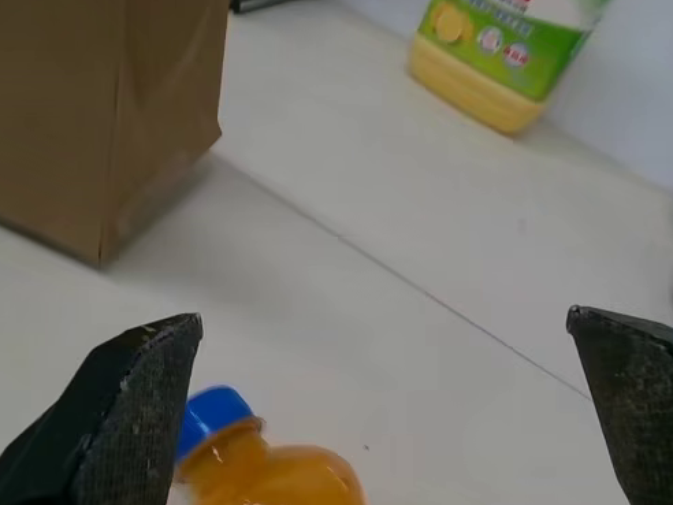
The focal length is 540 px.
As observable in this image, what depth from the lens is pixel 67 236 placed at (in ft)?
0.703

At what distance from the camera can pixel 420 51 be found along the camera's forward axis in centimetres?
52.7

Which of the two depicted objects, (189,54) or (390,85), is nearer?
(189,54)

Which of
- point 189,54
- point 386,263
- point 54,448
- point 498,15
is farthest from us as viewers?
point 498,15

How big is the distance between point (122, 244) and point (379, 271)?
0.432 feet

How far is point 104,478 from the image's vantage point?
2.43 inches

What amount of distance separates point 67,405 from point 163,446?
0.021 meters

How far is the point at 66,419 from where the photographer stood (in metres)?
0.062

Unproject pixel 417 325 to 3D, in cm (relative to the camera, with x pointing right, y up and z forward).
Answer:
(4.1, -3.7, 27.2)

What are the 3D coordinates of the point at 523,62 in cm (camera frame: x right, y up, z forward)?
(16.3, 16.6, 47.8)

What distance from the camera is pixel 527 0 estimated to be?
45.6cm

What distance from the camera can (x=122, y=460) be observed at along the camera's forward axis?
2.60 inches

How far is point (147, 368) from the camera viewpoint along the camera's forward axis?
0.076 meters

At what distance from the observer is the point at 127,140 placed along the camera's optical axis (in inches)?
7.76

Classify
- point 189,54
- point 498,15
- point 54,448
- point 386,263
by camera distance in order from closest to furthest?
1. point 54,448
2. point 189,54
3. point 386,263
4. point 498,15

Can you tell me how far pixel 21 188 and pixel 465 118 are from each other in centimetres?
41.3

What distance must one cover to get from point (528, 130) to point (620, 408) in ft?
1.719

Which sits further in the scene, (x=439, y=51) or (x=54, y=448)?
(x=439, y=51)

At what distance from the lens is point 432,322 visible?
0.278 metres

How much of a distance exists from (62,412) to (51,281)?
16.3cm

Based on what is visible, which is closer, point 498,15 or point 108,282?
point 108,282

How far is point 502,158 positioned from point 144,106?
36.1 cm

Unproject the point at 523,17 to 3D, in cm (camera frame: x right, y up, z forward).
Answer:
(15.7, 19.8, 46.3)
